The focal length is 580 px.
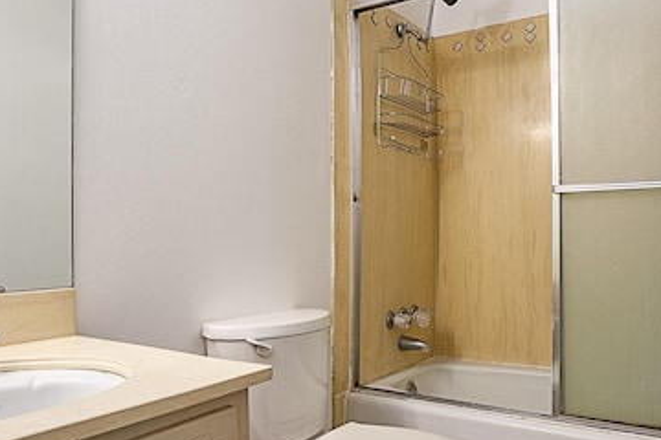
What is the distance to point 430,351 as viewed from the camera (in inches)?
103

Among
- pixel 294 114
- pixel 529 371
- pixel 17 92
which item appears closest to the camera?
pixel 17 92

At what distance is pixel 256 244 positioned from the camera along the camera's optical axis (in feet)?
5.87

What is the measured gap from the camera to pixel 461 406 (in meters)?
1.91

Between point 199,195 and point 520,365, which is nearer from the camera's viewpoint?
point 199,195

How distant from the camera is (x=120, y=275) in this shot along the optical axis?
140cm

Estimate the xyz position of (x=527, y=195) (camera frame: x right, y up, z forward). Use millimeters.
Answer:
(867, 106, 2513)

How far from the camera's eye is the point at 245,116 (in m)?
1.75

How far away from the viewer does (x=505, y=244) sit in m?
2.56

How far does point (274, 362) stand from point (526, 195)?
148 cm

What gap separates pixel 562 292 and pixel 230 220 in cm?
103

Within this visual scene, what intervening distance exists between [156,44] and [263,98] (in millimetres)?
407

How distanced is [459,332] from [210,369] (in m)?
1.90

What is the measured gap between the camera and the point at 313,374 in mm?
1661

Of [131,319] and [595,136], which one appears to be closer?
[131,319]

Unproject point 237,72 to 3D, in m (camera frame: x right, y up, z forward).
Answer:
(-0.27, 0.44, 1.74)

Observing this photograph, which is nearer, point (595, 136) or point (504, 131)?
point (595, 136)

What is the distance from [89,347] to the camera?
1.16 metres

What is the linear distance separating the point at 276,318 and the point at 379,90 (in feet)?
3.66

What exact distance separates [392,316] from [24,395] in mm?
1619

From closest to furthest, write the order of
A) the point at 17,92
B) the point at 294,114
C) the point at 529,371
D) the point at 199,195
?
the point at 17,92, the point at 199,195, the point at 294,114, the point at 529,371

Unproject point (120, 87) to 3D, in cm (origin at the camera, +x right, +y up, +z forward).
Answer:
(-51, 32, 142)

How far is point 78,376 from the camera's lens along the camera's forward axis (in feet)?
3.32
